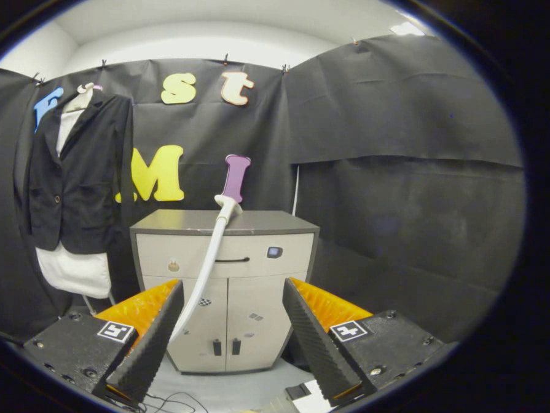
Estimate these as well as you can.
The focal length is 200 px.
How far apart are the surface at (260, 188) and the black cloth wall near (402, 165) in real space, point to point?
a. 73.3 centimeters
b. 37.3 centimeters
a
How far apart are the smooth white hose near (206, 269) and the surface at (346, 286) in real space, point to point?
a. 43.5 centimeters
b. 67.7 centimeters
b
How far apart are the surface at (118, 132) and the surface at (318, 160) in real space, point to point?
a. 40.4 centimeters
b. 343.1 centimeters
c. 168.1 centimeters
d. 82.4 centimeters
d
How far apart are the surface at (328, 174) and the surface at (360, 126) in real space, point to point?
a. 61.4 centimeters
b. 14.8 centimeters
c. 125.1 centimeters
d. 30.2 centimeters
d
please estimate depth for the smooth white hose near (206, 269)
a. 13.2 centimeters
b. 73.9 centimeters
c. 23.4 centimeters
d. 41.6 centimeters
d
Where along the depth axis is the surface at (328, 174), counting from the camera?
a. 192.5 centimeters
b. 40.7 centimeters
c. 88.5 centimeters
c
